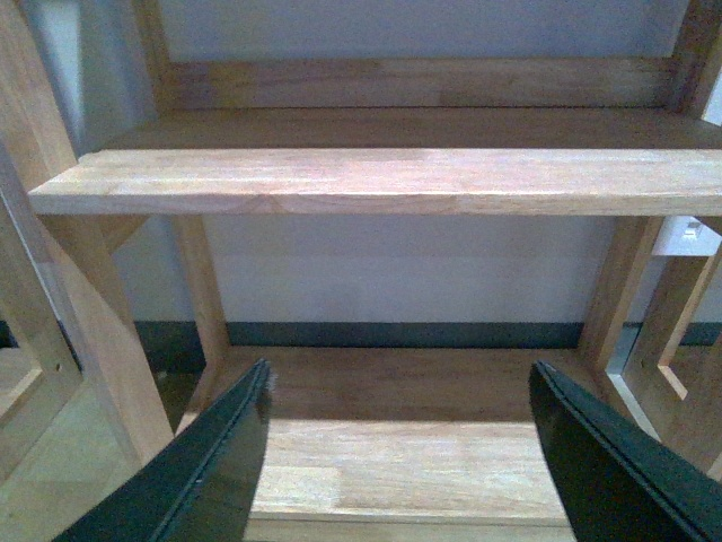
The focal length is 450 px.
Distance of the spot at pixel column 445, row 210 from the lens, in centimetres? 30.8 centimetres
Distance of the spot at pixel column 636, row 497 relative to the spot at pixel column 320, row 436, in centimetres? 59.9 centimetres
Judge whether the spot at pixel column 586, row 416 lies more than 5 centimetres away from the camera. Yep
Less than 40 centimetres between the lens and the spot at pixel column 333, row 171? Yep
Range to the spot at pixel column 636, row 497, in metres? 0.067 metres
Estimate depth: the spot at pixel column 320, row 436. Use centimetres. 62.6 centimetres
